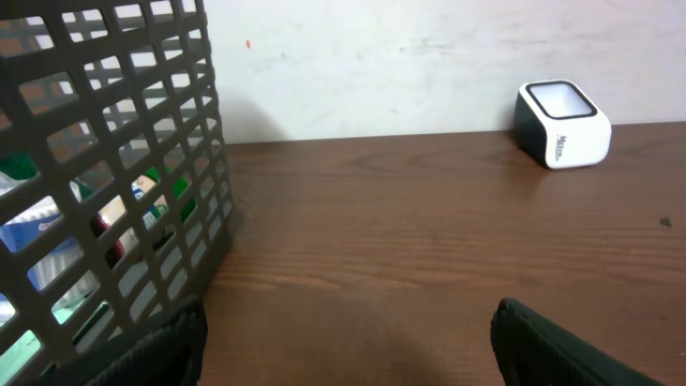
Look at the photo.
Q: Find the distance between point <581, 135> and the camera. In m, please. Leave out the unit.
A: 0.438
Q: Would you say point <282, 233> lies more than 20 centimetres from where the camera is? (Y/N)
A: Y
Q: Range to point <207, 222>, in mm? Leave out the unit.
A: 341
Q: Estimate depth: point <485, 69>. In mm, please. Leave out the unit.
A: 542
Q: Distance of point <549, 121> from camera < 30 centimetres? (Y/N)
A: N
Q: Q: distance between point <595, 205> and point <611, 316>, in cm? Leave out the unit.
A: 16.7
